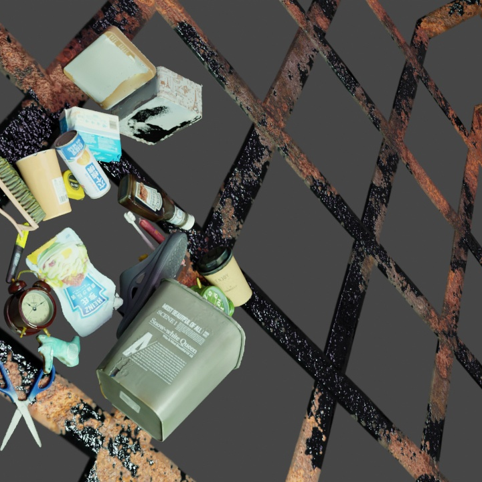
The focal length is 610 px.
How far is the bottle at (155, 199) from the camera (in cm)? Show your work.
Edge pixels: (118, 185), (193, 226)
Real size across the line of sight ~ 18.8 cm
Size in the image = sqrt((193 - 118)**2 + (226 - 185)**2) = 85 px
Distance from the camera = focal length * real size / size in the image = 610 * 18.8 / 85 = 134.9 cm
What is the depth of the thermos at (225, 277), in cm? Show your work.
Edge pixels: (206, 253), (250, 298)
Real size across the line of sight ~ 14.4 cm
Size in the image = sqrt((250 - 206)**2 + (298 - 253)**2) = 63 px
Distance from the camera = focal length * real size / size in the image = 610 * 14.4 / 63 = 139.4 cm
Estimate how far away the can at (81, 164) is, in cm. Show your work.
Edge pixels: (62, 133), (102, 196)
Real size across the line of sight ~ 14.5 cm
Size in the image = sqrt((102 - 62)**2 + (196 - 133)**2) = 75 px
Distance from the camera = focal length * real size / size in the image = 610 * 14.5 / 75 = 117.9 cm
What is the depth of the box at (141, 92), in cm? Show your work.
Edge pixels: (95, 40), (181, 129)
Real size across the line of sight ~ 26.2 cm
Size in the image = sqrt((181 - 95)**2 + (129 - 40)**2) = 124 px
Distance from the camera = focal length * real size / size in the image = 610 * 26.2 / 124 = 128.9 cm
